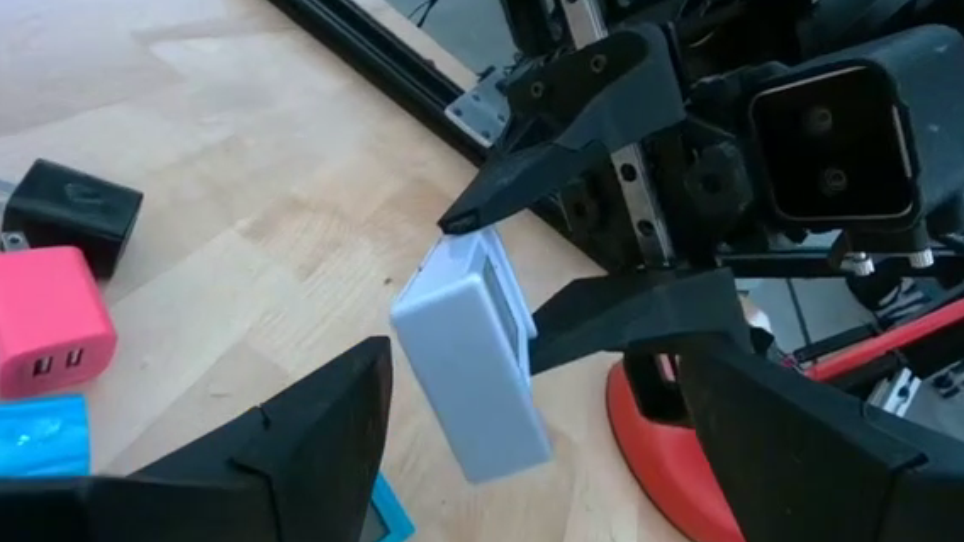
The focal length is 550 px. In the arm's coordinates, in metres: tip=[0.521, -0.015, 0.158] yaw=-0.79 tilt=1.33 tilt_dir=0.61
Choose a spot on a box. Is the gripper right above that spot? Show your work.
Box: at (470, 362)
Going straight down, the gripper lands at: (527, 359)
Offset right in the image ≈ -0.017 m
Offset up in the image ≈ -0.013 m
Image right, in the arm's axes = (cos(yaw), sin(yaw)) = (cos(-0.79), sin(-0.79)) = (0.704, -0.710)
Image up, in the arm's axes = (-sin(yaw), cos(yaw)) = (0.710, 0.704)
Move = offset right × image right + offset up × image up = -0.017 × (0.704, -0.710) + (-0.013) × (0.710, 0.704) = (-0.021, 0.003) m
Target = tip + move = (0.521, -0.015) + (-0.021, 0.003) = (0.500, -0.012) m
Length of the move = √((-0.021)² + 0.003²) = 0.021 m
Lined up (within 0.02 m)? 0.021 ≥ 0.02, so no
